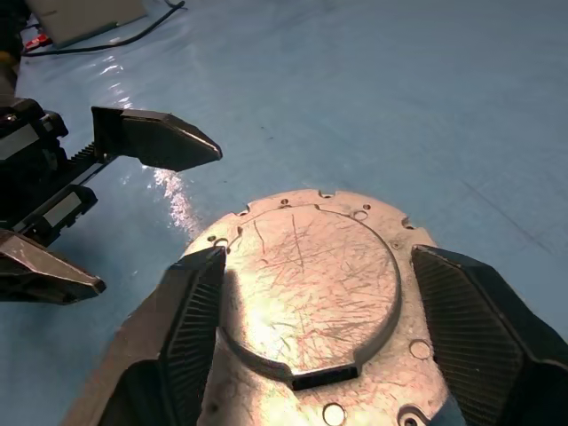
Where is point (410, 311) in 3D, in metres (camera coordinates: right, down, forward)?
(0.036, 0.027, 0.095)

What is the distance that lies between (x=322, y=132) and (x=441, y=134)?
0.077 metres

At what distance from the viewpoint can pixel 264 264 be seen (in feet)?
0.345

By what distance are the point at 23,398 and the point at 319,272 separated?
0.144m

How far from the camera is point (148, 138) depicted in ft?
0.530

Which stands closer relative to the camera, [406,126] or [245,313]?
[245,313]

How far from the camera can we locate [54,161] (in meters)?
0.160

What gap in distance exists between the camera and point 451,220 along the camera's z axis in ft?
0.554

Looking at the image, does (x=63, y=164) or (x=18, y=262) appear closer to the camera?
(x=18, y=262)

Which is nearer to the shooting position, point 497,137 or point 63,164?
point 63,164

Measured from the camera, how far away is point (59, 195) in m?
0.162

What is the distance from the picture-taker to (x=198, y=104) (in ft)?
1.060

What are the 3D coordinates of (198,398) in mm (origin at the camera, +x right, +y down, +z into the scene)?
(-18, 41, 78)

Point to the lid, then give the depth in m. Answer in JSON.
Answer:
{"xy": [310, 284], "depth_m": 0.097}

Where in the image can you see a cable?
[130, 41]

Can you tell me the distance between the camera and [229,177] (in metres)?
0.232

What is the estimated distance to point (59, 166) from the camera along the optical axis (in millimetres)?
164

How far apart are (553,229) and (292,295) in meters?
0.132

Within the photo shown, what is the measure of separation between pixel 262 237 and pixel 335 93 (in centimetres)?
20.4
